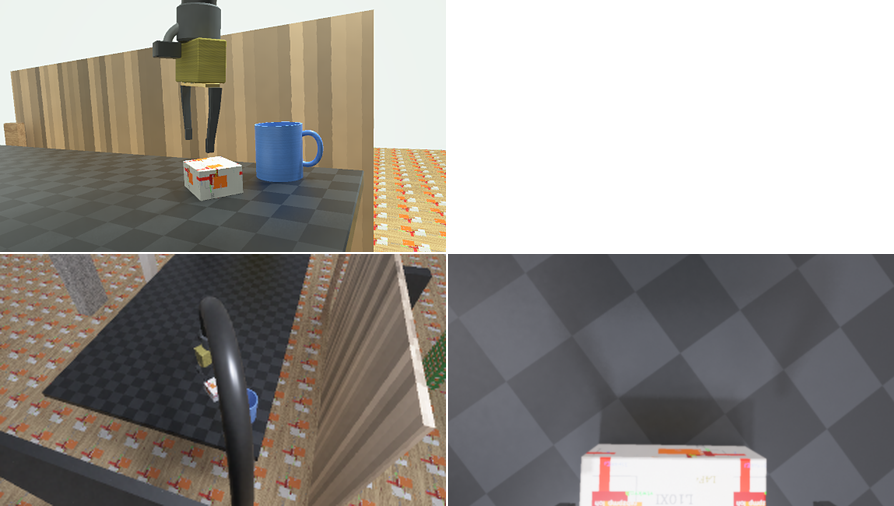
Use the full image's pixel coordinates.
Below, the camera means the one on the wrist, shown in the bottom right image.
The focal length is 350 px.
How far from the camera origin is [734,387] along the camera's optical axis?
0.718 feet

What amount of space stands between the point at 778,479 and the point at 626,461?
0.340 ft

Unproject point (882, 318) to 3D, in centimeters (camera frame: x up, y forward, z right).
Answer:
(4.1, 22.4, 14.0)

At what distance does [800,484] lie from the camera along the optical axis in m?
0.217

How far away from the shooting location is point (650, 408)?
21.7 cm

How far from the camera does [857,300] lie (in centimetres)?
22.4

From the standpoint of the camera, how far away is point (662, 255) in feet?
0.728

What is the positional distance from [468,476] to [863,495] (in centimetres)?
24.4

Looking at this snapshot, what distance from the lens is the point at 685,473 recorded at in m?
0.169

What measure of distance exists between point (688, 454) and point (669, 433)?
3.8cm

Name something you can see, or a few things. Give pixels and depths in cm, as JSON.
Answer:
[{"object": "box", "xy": [672, 500], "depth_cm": 16.9}]

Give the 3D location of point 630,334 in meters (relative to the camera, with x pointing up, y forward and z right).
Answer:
(0.028, 0.219, -0.025)

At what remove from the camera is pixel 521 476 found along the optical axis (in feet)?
0.699

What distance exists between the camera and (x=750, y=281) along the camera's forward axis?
0.223 meters

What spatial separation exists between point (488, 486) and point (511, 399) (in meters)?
0.052
